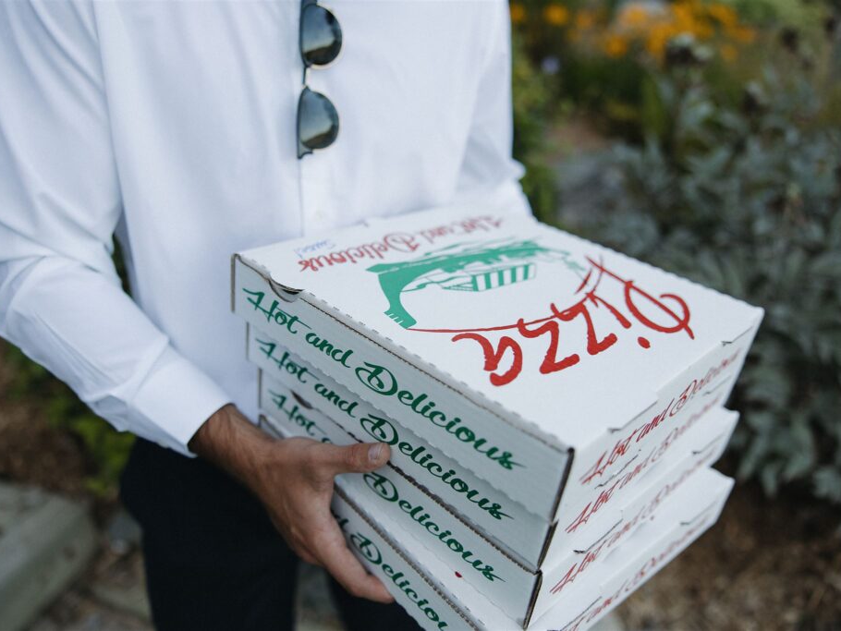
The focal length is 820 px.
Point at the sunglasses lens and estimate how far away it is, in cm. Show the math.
Pixel: (315, 122)
Endpoints: (315, 149), (316, 91)
Span in the image = sqrt((316 - 315)**2 + (149 - 91)**2) = 58 px
Real span ~ 4.6 cm
Distance = focal length * real span / span in the image = 820 * 4.6 / 58 = 65.0 cm
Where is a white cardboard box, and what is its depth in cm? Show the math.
Pixel: (501, 341)
Endpoints: (232, 276), (728, 390)
Span in the image = sqrt((728 - 232)**2 + (390 - 276)**2) = 509 px
Real span ~ 36.6 cm
Distance = focal length * real span / span in the image = 820 * 36.6 / 509 = 59.0 cm
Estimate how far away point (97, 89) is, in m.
0.615
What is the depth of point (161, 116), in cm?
64.5
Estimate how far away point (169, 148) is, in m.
0.658
